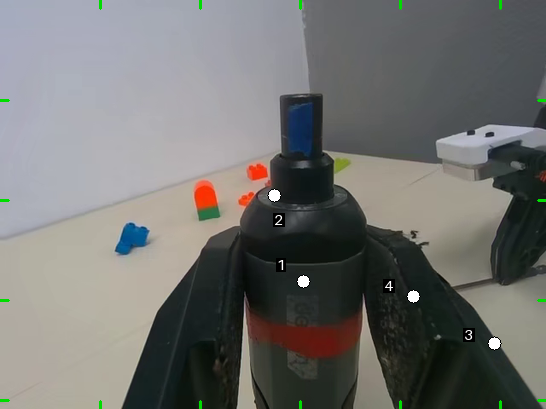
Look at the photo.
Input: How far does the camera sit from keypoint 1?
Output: Roughly 7.8 centimetres
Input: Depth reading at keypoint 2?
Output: Roughly 8.5 centimetres
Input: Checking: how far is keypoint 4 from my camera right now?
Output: Roughly 6.3 centimetres
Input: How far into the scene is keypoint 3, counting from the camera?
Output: Roughly 6.1 centimetres
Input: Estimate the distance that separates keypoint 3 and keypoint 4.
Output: Roughly 1.7 centimetres
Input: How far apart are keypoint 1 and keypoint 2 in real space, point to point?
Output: Roughly 2.2 centimetres
